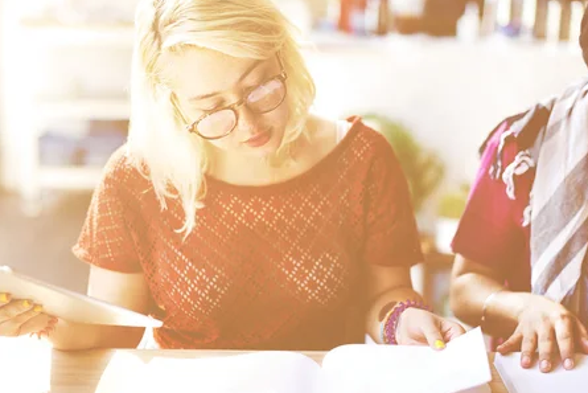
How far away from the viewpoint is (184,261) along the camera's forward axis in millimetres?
1467

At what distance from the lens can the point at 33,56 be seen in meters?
4.63

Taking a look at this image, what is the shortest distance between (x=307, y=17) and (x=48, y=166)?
171 centimetres

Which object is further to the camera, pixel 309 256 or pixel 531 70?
pixel 531 70

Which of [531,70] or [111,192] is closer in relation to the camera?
[111,192]

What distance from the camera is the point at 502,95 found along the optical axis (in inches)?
123

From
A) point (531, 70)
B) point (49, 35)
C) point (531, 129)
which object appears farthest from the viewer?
point (49, 35)

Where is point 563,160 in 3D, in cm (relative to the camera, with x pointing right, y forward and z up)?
(46, 151, 6)

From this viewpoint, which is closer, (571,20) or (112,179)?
(112,179)

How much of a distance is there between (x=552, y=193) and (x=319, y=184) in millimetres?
398

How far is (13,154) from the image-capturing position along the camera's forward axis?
4751mm

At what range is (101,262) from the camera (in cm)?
144

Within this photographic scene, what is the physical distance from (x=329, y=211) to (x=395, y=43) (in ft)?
6.04

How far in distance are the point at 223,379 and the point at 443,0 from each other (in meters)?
2.59

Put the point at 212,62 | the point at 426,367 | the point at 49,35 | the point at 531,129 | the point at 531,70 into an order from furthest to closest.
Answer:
the point at 49,35
the point at 531,70
the point at 531,129
the point at 212,62
the point at 426,367

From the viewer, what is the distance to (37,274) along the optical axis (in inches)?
141

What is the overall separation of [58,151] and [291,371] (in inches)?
140

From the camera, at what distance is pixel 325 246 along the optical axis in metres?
1.49

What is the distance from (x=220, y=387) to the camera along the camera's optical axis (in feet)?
3.47

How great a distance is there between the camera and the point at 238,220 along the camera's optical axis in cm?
148

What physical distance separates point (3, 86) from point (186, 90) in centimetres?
362

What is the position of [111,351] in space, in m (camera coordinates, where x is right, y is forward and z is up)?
(-0.25, 1.21, -0.21)

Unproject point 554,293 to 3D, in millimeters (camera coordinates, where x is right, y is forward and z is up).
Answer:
(439, 1489, -163)
